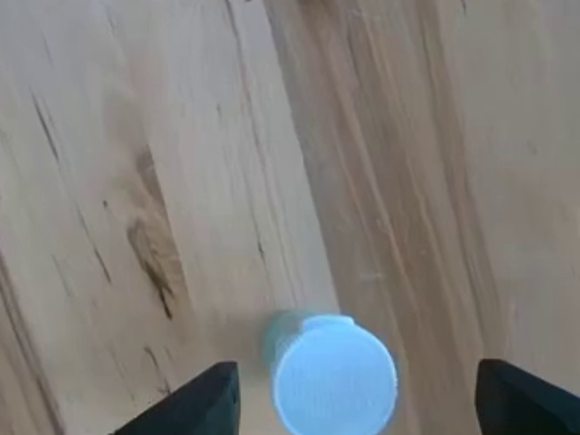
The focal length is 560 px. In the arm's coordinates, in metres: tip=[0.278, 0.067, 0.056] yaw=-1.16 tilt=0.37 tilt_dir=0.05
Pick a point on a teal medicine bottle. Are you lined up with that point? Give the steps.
Teal medicine bottle: pixel (336, 385)
Going straight down, the gripper lands at: (361, 374)
Offset right in the picture ≈ -0.005 m
Offset up in the picture ≈ -0.002 m
Picture right, in the arm's axes = (cos(yaw), sin(yaw)) = (cos(-1.16), sin(-1.16)) = (0.399, -0.917)
Picture up, in the arm's axes = (-sin(yaw), cos(yaw)) = (0.917, 0.399)
Move = offset right × picture right + offset up × picture up = -0.005 × (0.399, -0.917) + (-0.002) × (0.917, 0.399) = (-0.004, 0.004) m
New position = tip + move = (0.278, 0.067) + (-0.004, 0.004) = (0.274, 0.071) m
Length of the move = √((-0.004)² + 0.004²) = 0.006 m
Lined up (within 0.02 m)? 0.006 < 0.02, so yes
